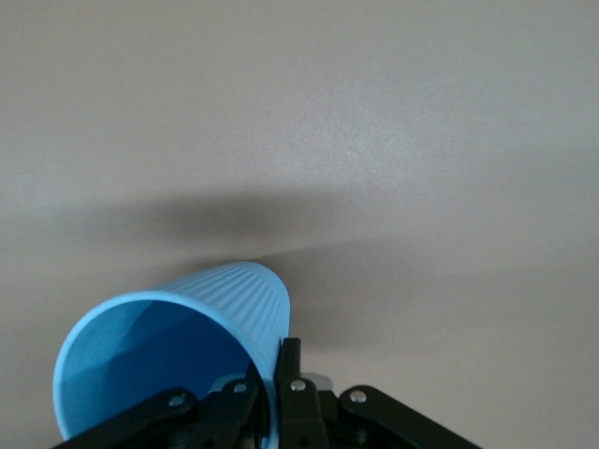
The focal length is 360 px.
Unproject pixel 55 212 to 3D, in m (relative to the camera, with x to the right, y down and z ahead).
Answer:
(-0.157, -0.008, 0.229)

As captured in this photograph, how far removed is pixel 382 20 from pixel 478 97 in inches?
2.97

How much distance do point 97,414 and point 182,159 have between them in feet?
0.47

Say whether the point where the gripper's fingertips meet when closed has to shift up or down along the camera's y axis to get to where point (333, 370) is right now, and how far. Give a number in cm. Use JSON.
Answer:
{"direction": "down", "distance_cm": 3.8}

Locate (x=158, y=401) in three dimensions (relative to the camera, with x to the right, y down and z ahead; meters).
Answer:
(-0.043, 0.053, 0.108)

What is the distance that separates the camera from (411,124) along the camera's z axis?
0.734ft

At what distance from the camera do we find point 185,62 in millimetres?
218

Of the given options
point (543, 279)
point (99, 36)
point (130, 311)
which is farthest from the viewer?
point (543, 279)

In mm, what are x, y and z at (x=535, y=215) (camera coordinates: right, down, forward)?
(151, -7, 231)

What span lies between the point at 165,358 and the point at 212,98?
15.1 cm

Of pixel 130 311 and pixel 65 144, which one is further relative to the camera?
pixel 65 144

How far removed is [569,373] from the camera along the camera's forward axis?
0.24 metres

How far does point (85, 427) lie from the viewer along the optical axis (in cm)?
13.4

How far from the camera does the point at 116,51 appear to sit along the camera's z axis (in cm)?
21.7

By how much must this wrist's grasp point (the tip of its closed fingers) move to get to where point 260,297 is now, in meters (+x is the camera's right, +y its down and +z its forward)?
(-0.008, -0.027, 0.001)

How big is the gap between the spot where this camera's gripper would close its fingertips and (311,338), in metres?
0.08

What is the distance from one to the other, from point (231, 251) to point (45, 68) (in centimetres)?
15.8

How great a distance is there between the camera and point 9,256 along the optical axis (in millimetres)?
233

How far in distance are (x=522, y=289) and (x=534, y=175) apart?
7.5cm

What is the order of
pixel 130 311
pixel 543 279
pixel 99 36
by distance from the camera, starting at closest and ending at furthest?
pixel 130 311, pixel 99 36, pixel 543 279

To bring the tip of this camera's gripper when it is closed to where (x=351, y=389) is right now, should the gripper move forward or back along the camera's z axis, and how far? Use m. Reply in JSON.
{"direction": "back", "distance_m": 0.050}

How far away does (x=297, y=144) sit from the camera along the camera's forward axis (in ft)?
0.74

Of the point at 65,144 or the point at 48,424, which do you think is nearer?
the point at 65,144

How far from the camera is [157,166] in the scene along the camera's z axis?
22.6 centimetres

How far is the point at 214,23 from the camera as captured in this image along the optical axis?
21.5cm

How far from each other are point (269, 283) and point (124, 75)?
0.506ft

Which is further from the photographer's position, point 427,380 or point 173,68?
point 427,380
